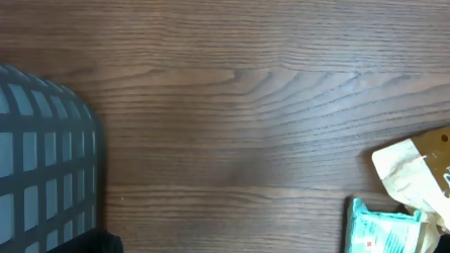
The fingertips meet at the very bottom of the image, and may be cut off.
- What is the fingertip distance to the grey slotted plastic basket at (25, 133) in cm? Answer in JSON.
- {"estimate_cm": 18.2}
